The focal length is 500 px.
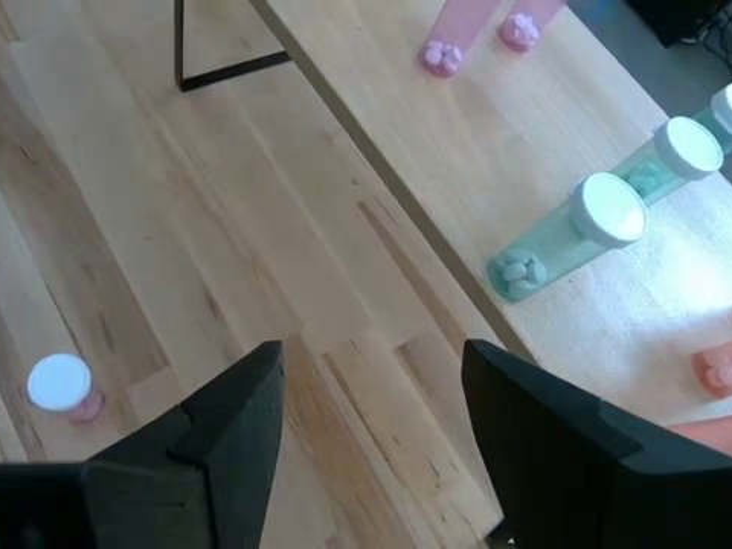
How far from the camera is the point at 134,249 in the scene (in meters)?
0.319

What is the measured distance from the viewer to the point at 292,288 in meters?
0.347

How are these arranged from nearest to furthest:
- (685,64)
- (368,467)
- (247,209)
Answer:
(368,467) < (247,209) < (685,64)

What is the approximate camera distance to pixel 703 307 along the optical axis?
25.3 cm

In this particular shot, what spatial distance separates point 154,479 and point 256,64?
0.427 metres

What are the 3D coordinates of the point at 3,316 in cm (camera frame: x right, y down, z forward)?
(-21.4, 2.5, 27.7)

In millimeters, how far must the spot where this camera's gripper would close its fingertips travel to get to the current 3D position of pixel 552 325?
133

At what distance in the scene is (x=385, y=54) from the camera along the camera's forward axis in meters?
0.254

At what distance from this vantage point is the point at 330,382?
0.330 metres

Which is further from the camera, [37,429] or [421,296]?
[421,296]

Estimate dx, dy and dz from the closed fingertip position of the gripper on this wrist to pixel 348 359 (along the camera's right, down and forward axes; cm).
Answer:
(-1.6, 4.0, 23.1)

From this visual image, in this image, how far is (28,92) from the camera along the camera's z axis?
33.7 centimetres

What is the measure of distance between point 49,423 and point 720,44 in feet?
10.243

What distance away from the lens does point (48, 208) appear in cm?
31.0

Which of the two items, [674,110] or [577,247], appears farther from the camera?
[674,110]

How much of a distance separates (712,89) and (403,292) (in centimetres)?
260.0

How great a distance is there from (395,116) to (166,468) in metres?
0.212

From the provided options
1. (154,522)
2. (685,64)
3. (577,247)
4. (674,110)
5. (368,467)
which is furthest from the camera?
(685,64)

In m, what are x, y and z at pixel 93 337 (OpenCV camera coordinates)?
(-0.166, 0.039, 0.289)

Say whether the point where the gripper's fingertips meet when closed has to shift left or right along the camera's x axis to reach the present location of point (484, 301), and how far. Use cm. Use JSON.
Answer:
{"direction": "right", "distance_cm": 4.7}

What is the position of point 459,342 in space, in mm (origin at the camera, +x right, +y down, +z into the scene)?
(70, 51, 377)

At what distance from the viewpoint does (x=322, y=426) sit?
1.041ft

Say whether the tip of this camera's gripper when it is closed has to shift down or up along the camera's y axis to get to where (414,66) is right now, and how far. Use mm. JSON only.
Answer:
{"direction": "up", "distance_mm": 127}

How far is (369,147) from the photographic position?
0.232 metres

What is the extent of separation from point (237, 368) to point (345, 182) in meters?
0.323

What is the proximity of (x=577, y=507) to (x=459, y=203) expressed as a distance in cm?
17.4

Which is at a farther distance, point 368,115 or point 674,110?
point 674,110
